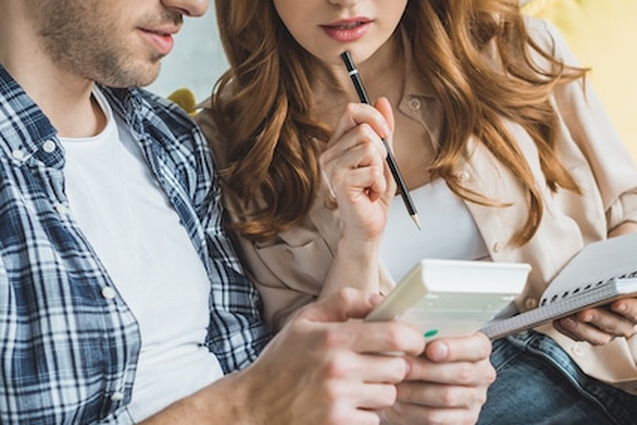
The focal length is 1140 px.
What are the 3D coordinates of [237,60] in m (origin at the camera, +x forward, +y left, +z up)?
(1.62, 0.11, 0.22)

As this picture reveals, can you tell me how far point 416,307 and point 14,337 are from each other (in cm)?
41

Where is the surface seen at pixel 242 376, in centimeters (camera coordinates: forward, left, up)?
(111, 7, -16)

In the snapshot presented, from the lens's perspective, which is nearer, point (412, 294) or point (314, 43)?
point (412, 294)

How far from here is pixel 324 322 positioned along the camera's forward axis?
1124mm

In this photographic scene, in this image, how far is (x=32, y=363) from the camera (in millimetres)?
1144

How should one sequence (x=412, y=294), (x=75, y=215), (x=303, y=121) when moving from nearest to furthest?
(x=412, y=294) → (x=75, y=215) → (x=303, y=121)

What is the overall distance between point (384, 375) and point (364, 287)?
1.09ft

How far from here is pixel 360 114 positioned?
1.32 metres

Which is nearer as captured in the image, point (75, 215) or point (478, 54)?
point (75, 215)

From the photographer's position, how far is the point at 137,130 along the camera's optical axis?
1.45 meters

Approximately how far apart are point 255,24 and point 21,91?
1.37 ft

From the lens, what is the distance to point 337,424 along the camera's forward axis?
3.45ft

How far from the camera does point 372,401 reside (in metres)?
1.08

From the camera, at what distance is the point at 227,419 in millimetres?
1096

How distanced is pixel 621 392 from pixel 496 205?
0.93ft

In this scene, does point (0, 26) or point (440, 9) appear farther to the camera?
point (440, 9)

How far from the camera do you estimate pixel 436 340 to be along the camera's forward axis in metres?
1.12

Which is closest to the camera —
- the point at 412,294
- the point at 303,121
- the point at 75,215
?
the point at 412,294

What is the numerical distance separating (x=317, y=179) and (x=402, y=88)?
0.19 m

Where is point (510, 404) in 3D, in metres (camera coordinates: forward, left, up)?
(1.45, -0.24, -0.24)

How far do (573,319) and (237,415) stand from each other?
0.47m

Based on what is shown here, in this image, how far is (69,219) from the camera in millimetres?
1229
